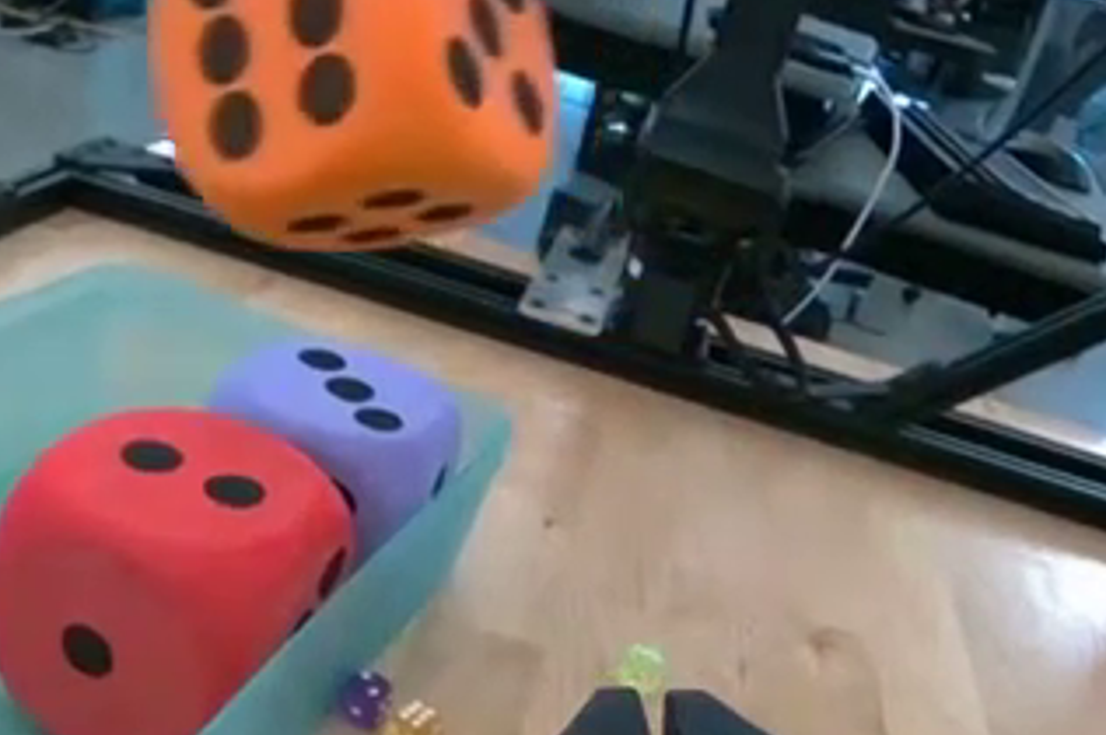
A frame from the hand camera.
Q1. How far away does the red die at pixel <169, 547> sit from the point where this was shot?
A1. 295 mm

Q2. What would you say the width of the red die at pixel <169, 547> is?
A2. 104 mm

